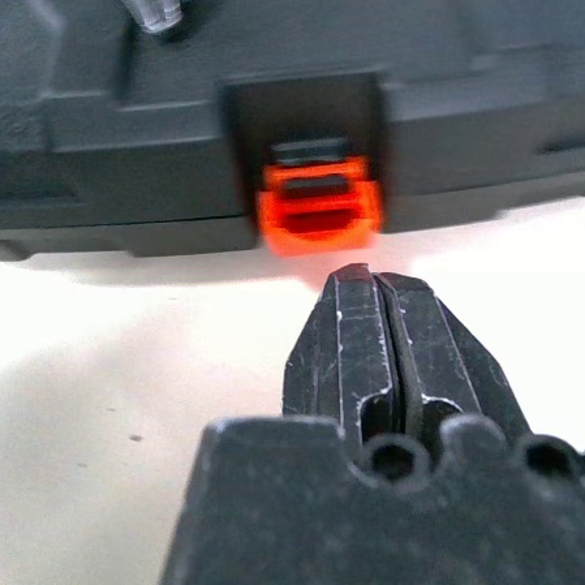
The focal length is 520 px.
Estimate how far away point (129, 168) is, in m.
0.110
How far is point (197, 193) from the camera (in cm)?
12.0
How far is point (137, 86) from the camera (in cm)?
10.9
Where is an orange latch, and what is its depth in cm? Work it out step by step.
Position in the image: (321, 207)
Edges: (258, 212), (380, 201)
Size in the image = sqrt((380 - 258)^2 + (212 - 201)^2) = 122 px
True size ≈ 3.0 cm
Depth = focal length * true size / size in the image = 520 * 3.0 / 122 = 12.8 cm
